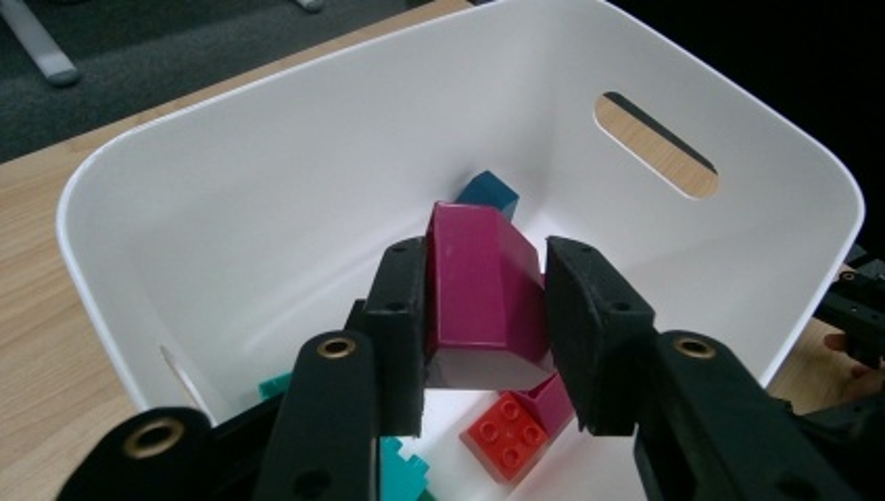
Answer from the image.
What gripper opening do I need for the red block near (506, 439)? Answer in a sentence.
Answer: For the red block near (506, 439), the width is 3.4 cm.
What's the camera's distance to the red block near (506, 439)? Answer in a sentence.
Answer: Looking through the camera, the red block near (506, 439) is about 23.0 cm away.
